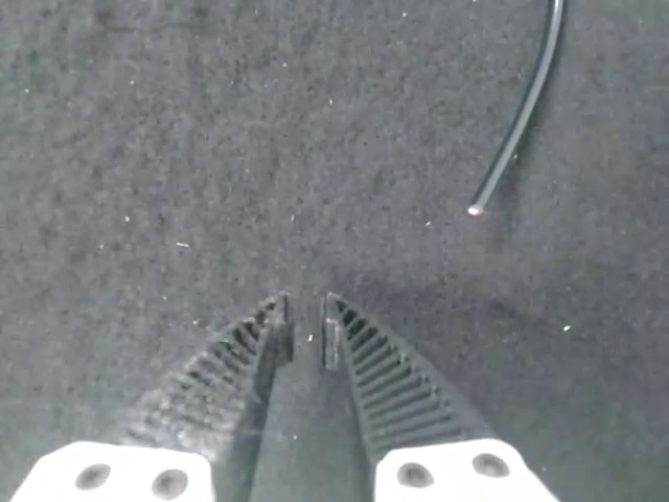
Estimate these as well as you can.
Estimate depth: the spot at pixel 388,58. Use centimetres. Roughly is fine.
13 cm
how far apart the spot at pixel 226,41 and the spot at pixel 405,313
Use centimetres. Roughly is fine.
9 cm
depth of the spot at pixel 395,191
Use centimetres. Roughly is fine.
13 cm
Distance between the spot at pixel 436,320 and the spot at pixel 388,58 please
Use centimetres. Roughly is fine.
7 cm
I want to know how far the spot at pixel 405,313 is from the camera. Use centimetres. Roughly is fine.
13 cm
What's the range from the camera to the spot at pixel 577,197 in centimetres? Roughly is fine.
13 cm
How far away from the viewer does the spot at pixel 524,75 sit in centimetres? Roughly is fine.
13 cm
